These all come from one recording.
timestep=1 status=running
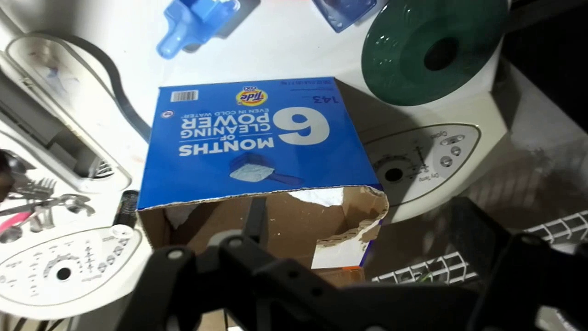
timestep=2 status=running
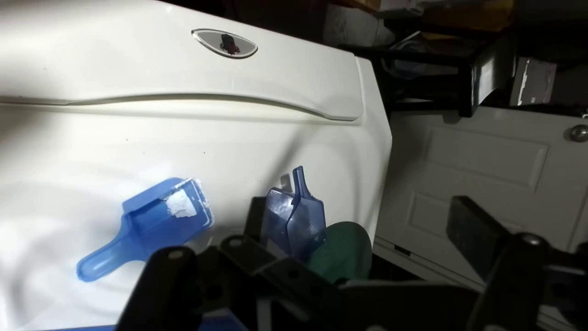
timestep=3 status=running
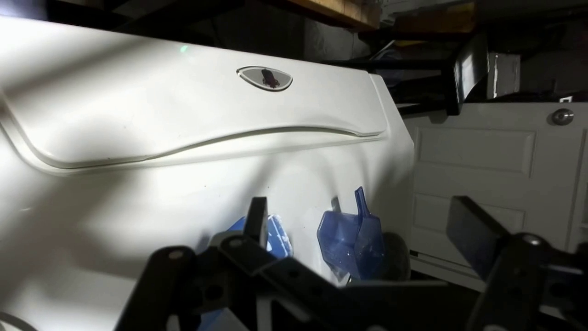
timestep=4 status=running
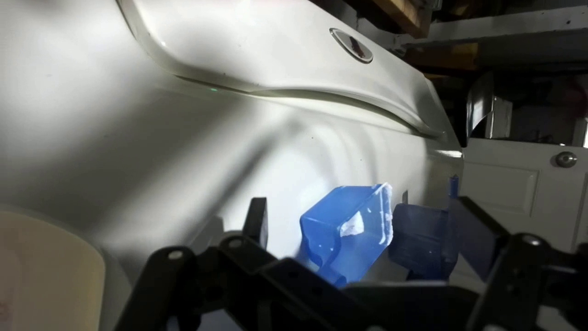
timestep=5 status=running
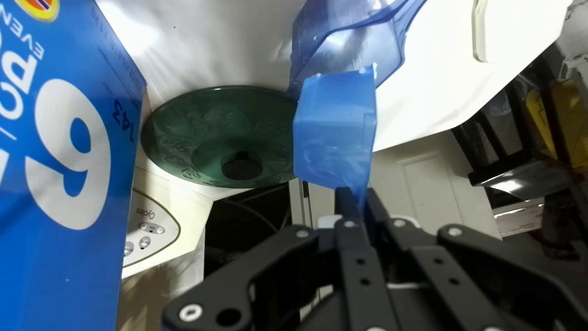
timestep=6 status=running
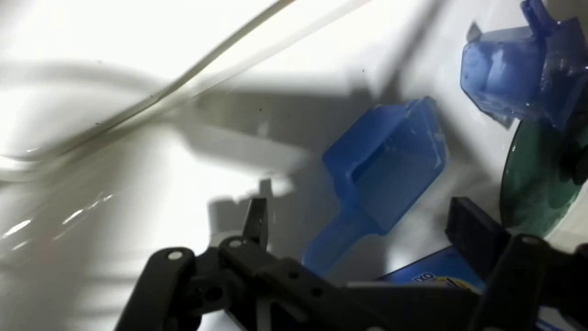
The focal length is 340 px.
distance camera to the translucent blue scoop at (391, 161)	24.1 centimetres.
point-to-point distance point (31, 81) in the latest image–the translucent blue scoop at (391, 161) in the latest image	21.2 centimetres.
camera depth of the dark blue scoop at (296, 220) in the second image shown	41.9 centimetres.
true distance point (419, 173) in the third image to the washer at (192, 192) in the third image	157.1 centimetres.
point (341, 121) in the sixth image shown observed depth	23.6 centimetres.
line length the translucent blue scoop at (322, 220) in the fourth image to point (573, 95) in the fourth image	405.6 centimetres.
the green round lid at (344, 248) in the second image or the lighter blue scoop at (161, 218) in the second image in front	The lighter blue scoop.
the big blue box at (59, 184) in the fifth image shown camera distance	18.2 centimetres.
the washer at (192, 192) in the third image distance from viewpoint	31.4 centimetres.
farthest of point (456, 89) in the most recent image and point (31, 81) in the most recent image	Point (456, 89) in the most recent image.
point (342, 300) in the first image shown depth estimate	8.1 centimetres.
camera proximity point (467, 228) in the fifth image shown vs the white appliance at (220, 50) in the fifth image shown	Point (467, 228) in the fifth image shown.
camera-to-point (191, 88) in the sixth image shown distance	18.1 centimetres.
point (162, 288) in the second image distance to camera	9.2 centimetres.
